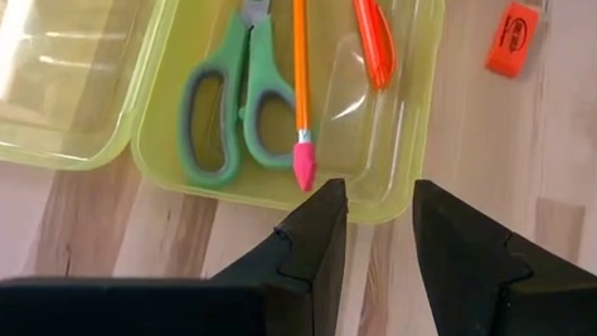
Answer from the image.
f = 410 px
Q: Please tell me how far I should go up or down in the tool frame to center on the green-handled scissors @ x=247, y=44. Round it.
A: The gripper's vertical error to the green-handled scissors @ x=247, y=44, expressed in its own frame, is 2 cm up.
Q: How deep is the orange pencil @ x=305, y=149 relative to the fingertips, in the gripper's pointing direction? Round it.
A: The orange pencil @ x=305, y=149 lies ahead of the gripper tips, along the gripper axis, by 10 cm.
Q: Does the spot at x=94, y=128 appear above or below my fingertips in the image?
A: The spot at x=94, y=128 appears above the fingertips in the image.
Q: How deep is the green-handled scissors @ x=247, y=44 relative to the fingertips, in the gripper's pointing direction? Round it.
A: The green-handled scissors @ x=247, y=44 lies ahead of the gripper tips, along the gripper axis, by 14 cm.
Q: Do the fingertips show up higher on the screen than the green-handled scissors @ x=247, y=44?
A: No.
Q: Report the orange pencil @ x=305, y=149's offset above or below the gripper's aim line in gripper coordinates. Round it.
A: The TCP, moving up or down in the gripper frame to center on the orange pencil @ x=305, y=149, needs to go 3 cm down.
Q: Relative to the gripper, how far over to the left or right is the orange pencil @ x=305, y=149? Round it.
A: Laterally, the orange pencil @ x=305, y=149 lies away from the gripper tips by 3 cm left.
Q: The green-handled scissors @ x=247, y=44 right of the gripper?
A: No.
